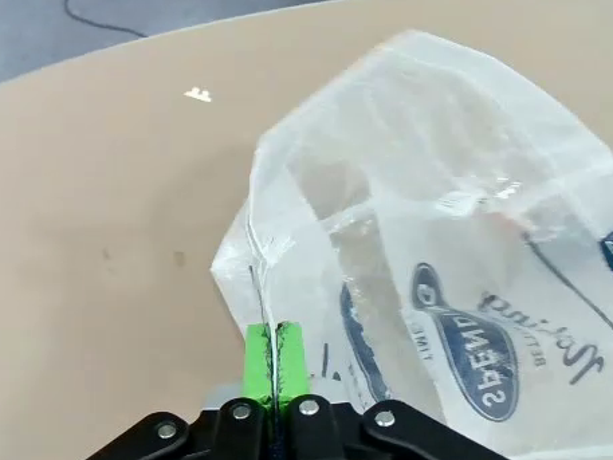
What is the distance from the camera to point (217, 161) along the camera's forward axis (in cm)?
38.2

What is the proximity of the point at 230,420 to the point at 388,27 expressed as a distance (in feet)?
1.340

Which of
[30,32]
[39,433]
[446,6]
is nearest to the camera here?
[39,433]

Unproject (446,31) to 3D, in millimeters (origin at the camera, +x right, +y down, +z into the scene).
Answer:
(138, -195, 438)

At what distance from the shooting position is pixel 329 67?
40.8 cm

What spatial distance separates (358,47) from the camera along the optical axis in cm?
41.6

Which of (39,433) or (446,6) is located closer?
(39,433)

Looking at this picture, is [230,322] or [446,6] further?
[446,6]

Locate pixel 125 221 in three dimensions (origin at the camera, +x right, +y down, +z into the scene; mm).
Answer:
(-142, -6, 363)

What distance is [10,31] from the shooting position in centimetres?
117.1

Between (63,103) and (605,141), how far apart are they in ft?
1.803

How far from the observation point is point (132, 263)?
36.2 cm

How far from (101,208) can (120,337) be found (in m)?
0.102

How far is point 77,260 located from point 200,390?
14.1 centimetres

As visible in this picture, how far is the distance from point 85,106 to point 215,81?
111mm

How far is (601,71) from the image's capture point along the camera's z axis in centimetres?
48.2

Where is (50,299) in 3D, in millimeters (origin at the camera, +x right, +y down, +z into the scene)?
(-202, 55, 346)

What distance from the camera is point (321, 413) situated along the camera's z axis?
10.3 cm

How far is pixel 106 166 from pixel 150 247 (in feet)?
0.244

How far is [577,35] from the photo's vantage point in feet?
1.571

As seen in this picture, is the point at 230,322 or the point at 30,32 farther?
the point at 30,32

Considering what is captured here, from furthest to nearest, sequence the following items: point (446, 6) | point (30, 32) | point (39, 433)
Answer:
point (30, 32)
point (446, 6)
point (39, 433)

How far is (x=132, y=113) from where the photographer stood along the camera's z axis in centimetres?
37.1
